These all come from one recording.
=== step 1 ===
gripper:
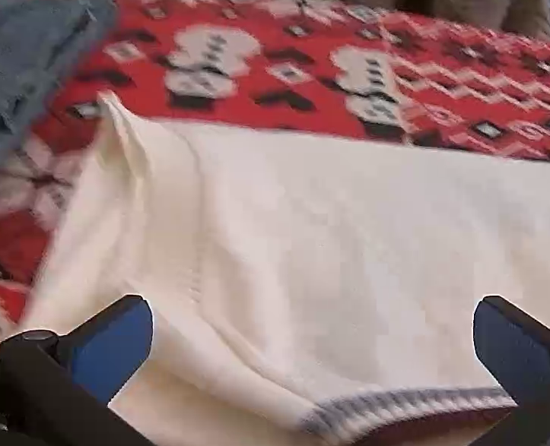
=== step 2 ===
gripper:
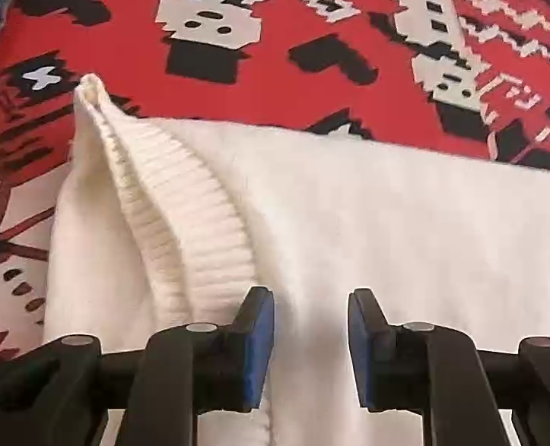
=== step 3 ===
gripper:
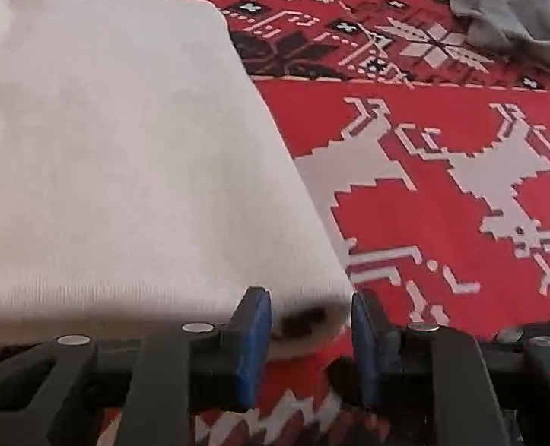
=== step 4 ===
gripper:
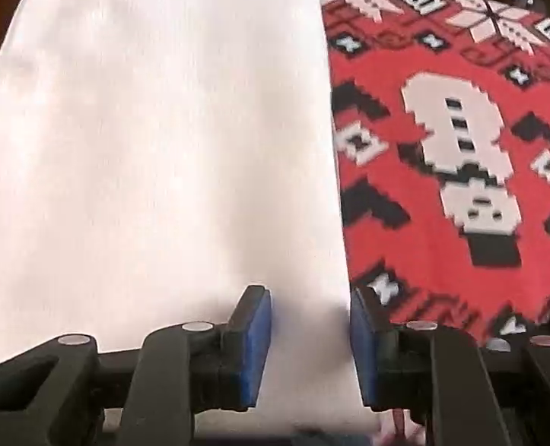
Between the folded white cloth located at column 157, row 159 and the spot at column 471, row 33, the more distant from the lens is the spot at column 471, row 33.
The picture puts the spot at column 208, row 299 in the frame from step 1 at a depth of 9.2in.
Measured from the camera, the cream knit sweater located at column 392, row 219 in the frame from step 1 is 11.1in away.
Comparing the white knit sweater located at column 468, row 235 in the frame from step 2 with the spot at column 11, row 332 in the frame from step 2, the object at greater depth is the white knit sweater located at column 468, row 235 in the frame from step 2.
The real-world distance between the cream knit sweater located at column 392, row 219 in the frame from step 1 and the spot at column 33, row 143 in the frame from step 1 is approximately 8.4in.
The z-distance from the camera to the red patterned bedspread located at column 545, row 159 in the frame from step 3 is 13.2in.
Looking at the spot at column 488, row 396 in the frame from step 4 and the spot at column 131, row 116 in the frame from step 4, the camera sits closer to the spot at column 488, row 396 in the frame from step 4.
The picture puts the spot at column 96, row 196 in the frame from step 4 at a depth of 7.0in.
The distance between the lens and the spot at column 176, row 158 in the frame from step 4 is 7.6in.
